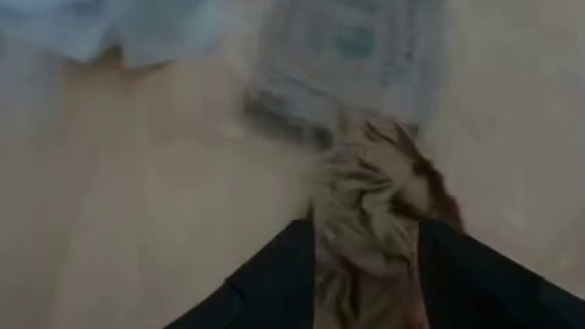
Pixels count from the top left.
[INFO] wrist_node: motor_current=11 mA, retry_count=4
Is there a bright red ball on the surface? No, there isn't.
camera to point <337, 103> distance pls
A rough figure will do. Spell it out. sixteen centimetres
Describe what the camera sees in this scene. The view is blurry and looks down on a pale tan surface. A crumpled brown item sits at the lower middle between two dark gripper fingers, with a greyish flat item resembling a banknote above it. Part of a pale blue item is visible at the top left.
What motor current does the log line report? 11 mA
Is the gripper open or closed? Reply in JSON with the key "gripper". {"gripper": "open"}
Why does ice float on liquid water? Ice floats because it is less dense than liquid water.
